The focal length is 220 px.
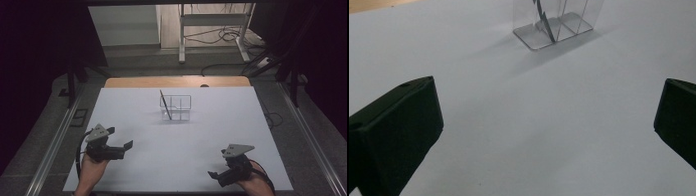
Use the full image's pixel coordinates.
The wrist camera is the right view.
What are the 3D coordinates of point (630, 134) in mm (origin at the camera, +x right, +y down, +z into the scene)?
(120, 40, 234)

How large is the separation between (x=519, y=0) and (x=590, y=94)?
0.153 metres

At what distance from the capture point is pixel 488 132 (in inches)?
8.87

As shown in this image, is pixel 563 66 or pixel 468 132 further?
pixel 563 66

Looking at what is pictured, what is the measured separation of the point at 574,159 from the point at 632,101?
116 mm

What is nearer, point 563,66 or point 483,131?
point 483,131

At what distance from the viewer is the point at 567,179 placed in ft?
0.651

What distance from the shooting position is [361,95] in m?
0.243

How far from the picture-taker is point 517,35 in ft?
1.079

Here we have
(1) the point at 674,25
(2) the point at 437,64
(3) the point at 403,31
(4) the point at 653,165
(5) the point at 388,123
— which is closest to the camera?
(5) the point at 388,123

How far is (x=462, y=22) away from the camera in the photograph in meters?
0.344

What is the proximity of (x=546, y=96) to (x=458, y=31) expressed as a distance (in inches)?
6.70

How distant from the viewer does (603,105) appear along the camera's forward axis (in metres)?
0.258

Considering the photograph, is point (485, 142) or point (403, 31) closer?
point (485, 142)

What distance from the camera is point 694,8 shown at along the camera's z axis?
436 mm

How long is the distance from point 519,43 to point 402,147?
27.2cm

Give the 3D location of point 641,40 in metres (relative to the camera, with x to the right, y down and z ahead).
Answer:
(0.196, -0.094, 0.350)

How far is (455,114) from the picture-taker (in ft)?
0.773

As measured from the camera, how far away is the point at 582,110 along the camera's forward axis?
9.90 inches

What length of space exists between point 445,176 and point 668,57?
34.9 centimetres

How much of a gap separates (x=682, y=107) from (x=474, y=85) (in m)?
0.222

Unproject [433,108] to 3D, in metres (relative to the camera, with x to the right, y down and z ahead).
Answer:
(-0.033, 0.004, 0.084)

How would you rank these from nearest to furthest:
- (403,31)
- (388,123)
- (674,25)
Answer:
(388,123) < (403,31) < (674,25)
